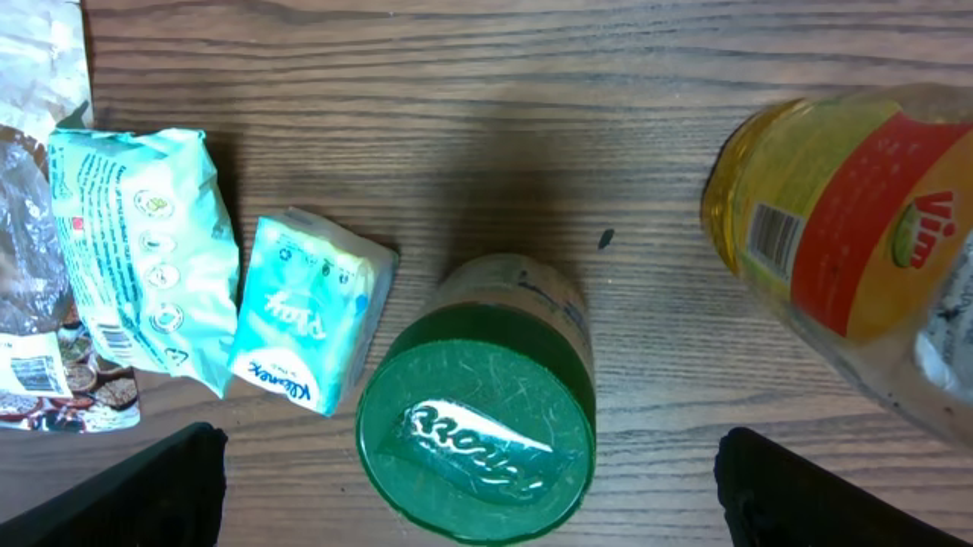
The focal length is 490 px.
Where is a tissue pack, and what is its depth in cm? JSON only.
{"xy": [312, 310], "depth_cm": 19.3}
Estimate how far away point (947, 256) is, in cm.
7.2
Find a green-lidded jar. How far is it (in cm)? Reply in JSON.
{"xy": [475, 418], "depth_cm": 12.6}
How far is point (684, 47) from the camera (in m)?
0.169
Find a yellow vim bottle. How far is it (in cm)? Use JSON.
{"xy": [852, 228], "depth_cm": 9.4}
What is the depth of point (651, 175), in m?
0.183
